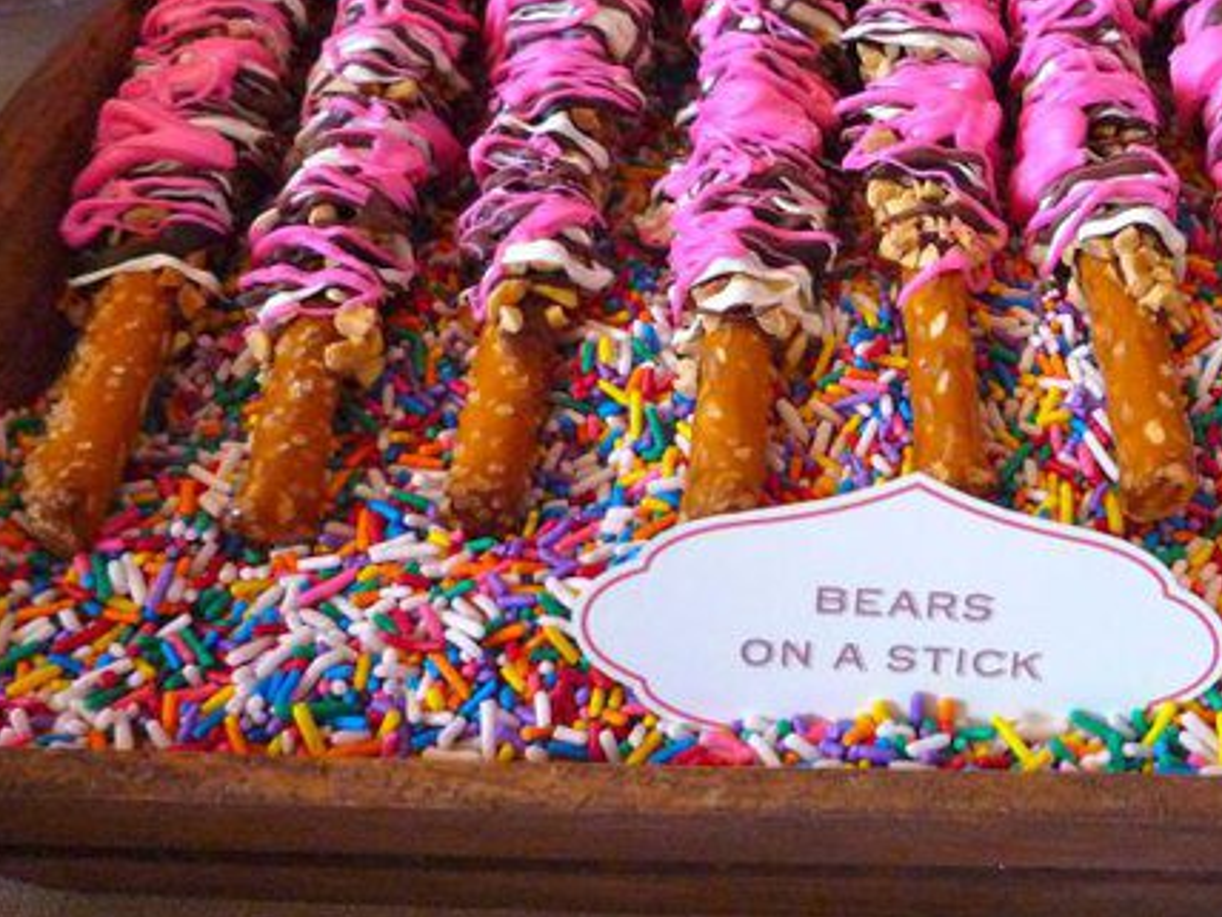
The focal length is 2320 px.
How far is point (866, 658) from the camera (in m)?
0.37
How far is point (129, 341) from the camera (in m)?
0.40
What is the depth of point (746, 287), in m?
0.41
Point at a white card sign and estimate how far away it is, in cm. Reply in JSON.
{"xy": [897, 612], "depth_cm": 36.8}
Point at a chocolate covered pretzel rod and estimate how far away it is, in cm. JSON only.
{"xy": [184, 149], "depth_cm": 42.1}
